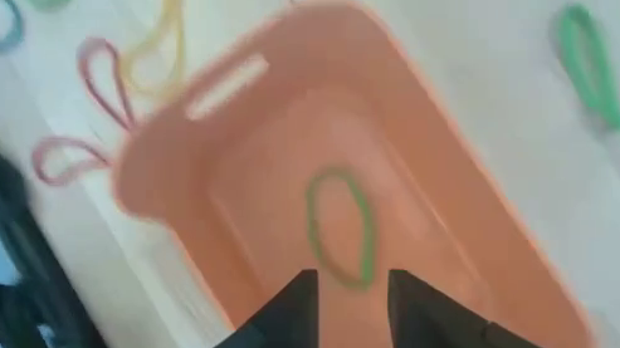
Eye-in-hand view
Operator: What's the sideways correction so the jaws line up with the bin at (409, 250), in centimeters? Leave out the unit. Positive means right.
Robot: 5.1
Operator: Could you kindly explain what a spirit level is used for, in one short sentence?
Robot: A spirit level is used to check whether a surface is perfectly horizontal or vertical.
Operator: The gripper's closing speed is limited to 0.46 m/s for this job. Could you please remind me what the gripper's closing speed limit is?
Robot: It's 0.46 m/s.
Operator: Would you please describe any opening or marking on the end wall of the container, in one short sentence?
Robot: The end wall has a long, narrow slot cut through it, like a handle hole.
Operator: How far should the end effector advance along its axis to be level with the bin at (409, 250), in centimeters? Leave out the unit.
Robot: 12.4
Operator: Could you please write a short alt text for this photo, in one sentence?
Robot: Blurry view from above of a container with a green loop inside and more colourful loops scattered around it.
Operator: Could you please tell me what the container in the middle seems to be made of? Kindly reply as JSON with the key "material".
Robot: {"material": "plastic"}
